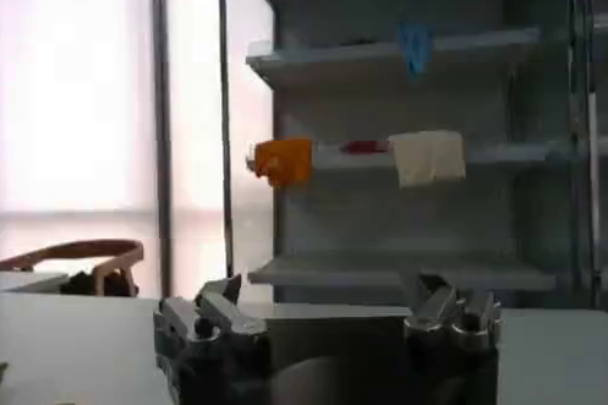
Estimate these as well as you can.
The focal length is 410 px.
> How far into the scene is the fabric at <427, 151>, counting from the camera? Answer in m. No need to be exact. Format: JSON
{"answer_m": 1.18}
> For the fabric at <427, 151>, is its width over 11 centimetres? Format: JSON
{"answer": true}
